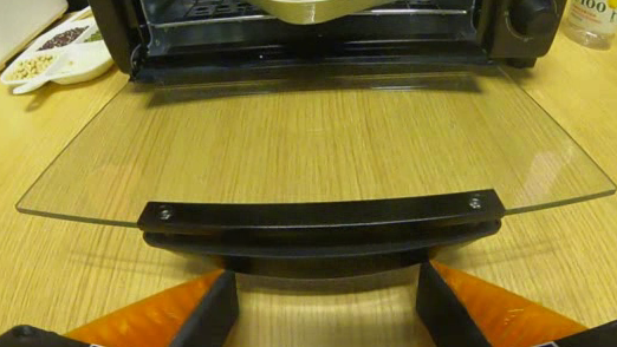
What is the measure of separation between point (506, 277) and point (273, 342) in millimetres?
106

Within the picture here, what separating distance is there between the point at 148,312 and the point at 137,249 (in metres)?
0.072

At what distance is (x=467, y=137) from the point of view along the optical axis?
21.5 centimetres

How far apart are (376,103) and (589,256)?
17.2 centimetres

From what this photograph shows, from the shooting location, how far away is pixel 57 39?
0.349 metres

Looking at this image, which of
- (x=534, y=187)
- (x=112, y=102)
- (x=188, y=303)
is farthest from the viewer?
(x=112, y=102)

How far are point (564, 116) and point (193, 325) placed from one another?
0.856 ft

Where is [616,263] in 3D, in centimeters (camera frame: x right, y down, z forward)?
(15.4, 6.2, 14.1)

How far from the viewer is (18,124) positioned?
0.872ft

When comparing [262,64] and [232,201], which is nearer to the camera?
[232,201]

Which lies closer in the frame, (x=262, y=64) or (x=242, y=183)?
(x=242, y=183)

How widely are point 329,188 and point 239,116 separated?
3.61 inches

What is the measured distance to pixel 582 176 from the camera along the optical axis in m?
0.183

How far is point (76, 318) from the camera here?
0.148 m

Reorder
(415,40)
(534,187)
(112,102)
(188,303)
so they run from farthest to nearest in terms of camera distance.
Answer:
(112,102) > (415,40) > (534,187) > (188,303)

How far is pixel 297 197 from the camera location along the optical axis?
0.644 feet

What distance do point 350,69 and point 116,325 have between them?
0.739 feet

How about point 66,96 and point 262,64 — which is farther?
point 66,96

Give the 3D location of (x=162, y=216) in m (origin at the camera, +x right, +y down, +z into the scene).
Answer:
(-0.055, 0.020, 0.135)

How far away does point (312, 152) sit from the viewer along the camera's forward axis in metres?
0.219

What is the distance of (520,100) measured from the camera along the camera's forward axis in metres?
0.234

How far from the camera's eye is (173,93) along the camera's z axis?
0.900 feet

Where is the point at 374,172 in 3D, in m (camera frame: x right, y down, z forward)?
(0.036, 0.000, 0.204)
